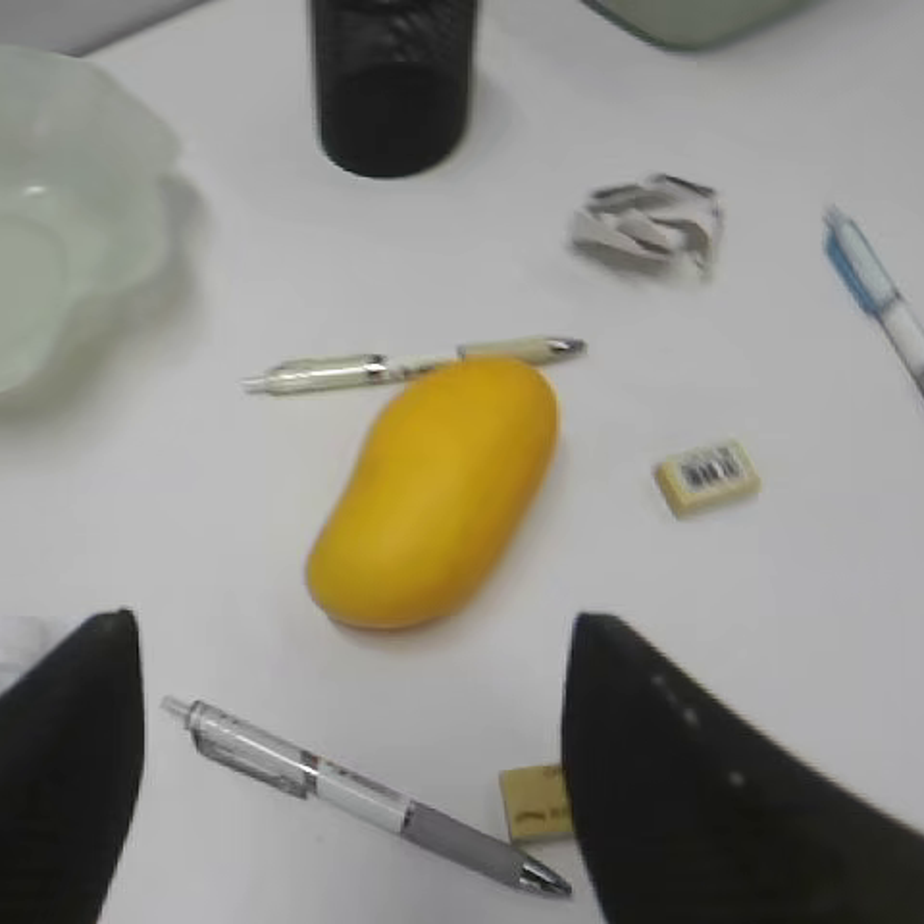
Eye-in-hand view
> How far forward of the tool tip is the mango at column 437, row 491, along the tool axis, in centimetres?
19.4 centimetres
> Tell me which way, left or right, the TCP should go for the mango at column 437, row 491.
right
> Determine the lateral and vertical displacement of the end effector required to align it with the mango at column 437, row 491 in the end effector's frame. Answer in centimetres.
right: 3.4 centimetres, down: 6.1 centimetres
